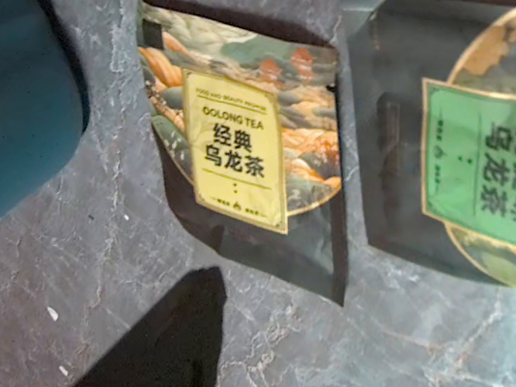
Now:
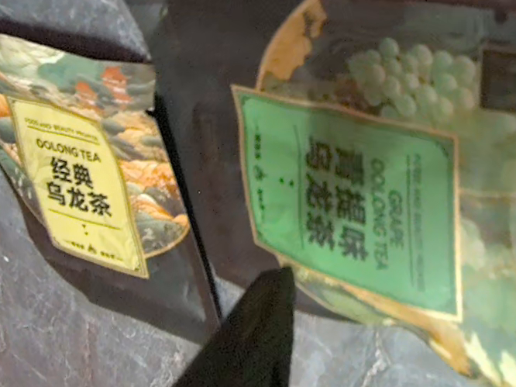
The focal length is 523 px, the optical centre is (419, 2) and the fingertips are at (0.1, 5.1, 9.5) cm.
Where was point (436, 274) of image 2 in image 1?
out of view
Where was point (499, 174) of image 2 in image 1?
out of view
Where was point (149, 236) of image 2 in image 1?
[295, 196]
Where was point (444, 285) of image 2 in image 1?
out of view
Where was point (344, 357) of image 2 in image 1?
[462, 309]
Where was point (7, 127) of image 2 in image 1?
[176, 95]
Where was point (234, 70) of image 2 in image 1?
[429, 66]
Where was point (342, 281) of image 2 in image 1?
[508, 243]
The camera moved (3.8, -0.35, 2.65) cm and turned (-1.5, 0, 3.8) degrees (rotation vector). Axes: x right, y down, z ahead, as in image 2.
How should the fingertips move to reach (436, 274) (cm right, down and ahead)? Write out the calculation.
Same point in image 1: out of view, so can't triangulate
Depth ≈ 9.9 cm
Right of the camera ≈ 0.3 cm
Down from the camera ≈ 4.8 cm
From the fingertips = (right, down, depth) - fingertips = (0.3, 4.8, 9.9) - (0.1, 5.1, 9.5) = (0.2, -0.3, 0.4) cm
Between the fingers? yes
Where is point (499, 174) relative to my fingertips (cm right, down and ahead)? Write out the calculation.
Same point in image 1: out of view, so can't triangulate
Depth ≈ 8.8 cm
Right of the camera ≈ 1.3 cm
Down from the camera ≈ 2.7 cm
From the fingertips = (right, down, depth) - fingertips = (1.3, 2.7, 8.8) - (0.1, 5.1, 9.5) = (1.2, -2.4, -0.7) cm
Between the fingers? no
